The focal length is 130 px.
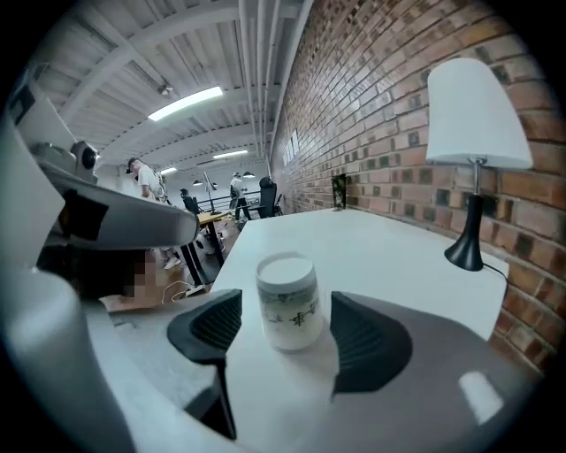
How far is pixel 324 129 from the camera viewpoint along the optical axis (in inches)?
33.28

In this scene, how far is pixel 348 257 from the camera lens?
0.905 ft

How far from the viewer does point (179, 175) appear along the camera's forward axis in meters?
4.197

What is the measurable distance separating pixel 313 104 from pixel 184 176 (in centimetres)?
529.3

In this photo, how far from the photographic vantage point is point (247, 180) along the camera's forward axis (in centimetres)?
459.5

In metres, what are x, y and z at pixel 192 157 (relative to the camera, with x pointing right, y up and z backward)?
(-3.350, 2.507, -4.075)

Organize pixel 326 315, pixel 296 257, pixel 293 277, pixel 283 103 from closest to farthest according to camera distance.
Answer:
pixel 293 277, pixel 296 257, pixel 326 315, pixel 283 103

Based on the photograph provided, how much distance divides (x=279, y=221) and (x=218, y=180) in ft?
15.577

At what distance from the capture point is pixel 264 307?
0.345 ft

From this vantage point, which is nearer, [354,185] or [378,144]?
[378,144]

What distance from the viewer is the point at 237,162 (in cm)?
442.7

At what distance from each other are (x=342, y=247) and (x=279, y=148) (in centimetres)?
337.4

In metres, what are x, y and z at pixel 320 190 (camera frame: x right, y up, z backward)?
(0.339, 0.304, -1.148)

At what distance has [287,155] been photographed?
2217 millimetres

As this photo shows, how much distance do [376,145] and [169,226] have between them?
696 millimetres

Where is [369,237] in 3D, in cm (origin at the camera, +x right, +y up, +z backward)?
(25.3, -3.8, -34.9)

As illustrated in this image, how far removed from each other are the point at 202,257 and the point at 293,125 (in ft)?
8.338

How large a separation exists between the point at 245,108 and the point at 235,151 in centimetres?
180.4

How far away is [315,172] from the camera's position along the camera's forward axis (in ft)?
3.911

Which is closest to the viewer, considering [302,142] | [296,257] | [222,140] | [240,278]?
[296,257]

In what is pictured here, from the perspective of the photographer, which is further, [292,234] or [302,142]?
[302,142]

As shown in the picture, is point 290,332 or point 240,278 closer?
point 290,332

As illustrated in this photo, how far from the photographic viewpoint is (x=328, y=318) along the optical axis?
0.146 meters
